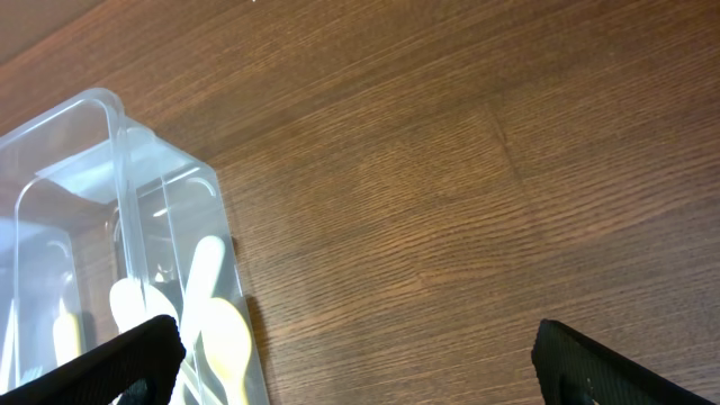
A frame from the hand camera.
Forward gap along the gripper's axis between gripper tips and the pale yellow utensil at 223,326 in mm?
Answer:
Approximately 109 mm
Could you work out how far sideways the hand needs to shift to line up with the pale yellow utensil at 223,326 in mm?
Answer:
Left by 87 mm
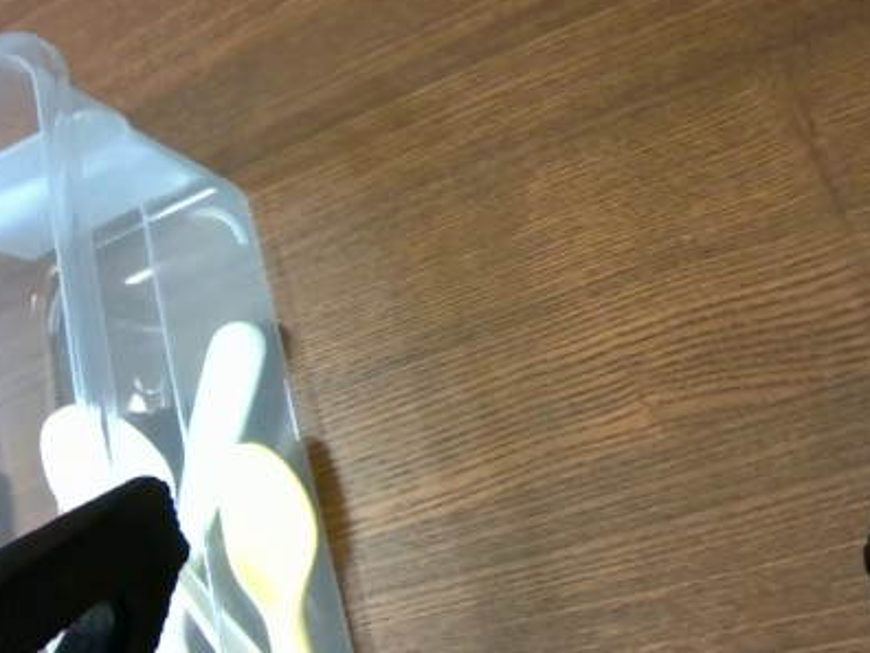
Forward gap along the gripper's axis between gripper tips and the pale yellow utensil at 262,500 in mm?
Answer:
Approximately 109 mm
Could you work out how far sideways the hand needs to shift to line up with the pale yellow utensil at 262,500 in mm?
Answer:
Left by 87 mm
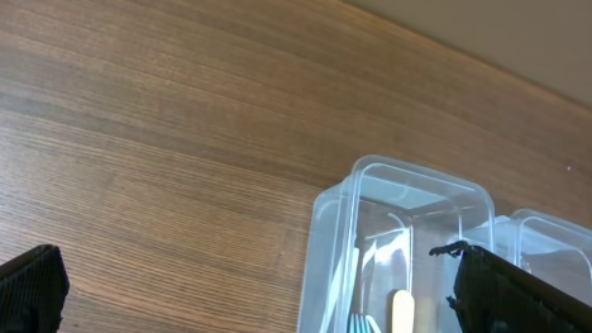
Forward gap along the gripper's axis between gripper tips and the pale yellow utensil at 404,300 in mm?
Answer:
Approximately 202 mm
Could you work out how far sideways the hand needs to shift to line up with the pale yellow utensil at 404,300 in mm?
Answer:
Right by 135 mm
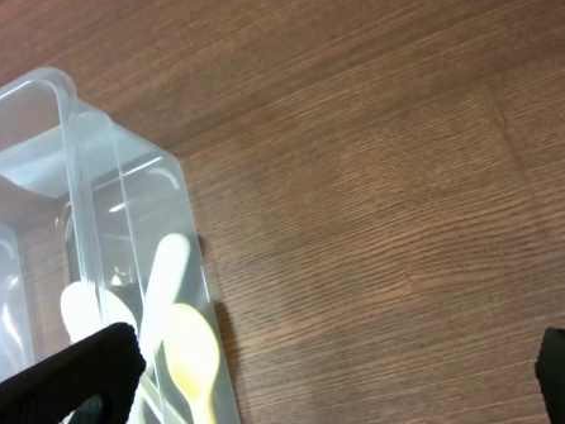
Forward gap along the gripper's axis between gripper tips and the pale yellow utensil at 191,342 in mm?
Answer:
Approximately 106 mm
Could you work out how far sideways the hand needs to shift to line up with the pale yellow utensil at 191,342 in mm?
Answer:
Left by 85 mm
